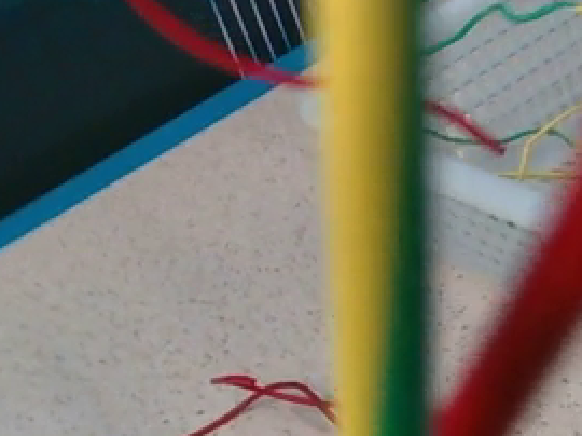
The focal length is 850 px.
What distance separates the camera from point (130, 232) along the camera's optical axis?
0.60 meters

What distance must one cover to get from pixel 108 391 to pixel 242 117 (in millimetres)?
316

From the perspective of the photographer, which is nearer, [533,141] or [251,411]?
[251,411]

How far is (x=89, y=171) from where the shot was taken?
2.451 ft

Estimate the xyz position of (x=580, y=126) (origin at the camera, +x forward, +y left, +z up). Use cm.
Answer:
(50.2, -17.0, 5.3)

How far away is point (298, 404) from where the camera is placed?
39.8 cm

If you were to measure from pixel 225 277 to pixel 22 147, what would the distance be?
0.971 ft

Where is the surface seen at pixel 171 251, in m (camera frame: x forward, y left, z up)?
(0.560, 0.080, -0.022)

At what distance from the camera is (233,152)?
0.66 metres

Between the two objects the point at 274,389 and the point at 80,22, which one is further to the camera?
the point at 80,22

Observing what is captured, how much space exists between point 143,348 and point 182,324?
26 mm

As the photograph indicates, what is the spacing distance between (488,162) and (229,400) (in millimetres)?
197

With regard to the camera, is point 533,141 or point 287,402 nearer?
point 287,402

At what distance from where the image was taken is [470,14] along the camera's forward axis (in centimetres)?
46.7

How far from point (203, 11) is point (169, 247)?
288 millimetres

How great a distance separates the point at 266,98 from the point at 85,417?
0.36 metres

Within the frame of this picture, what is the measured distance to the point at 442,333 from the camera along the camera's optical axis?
1.341ft

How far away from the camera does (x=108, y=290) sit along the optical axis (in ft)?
1.79

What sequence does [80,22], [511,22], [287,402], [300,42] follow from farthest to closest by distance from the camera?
1. [300,42]
2. [80,22]
3. [511,22]
4. [287,402]

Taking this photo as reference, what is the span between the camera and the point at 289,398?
1.295 ft

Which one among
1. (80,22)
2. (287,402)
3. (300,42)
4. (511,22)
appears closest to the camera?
(287,402)

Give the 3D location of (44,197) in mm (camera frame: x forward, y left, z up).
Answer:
(735, 216, 18)

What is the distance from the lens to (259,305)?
0.48 m
